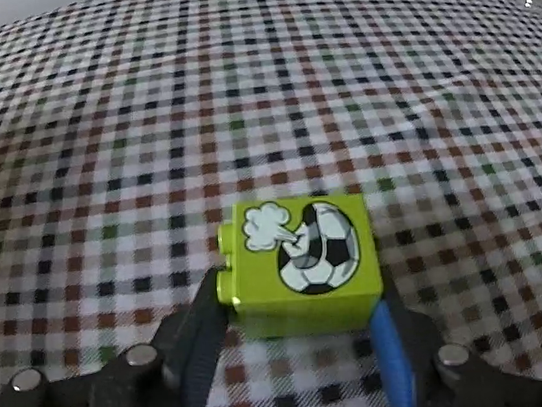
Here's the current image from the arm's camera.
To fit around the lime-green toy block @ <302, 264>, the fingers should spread 42 mm.
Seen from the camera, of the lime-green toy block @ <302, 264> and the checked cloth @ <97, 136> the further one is the checked cloth.
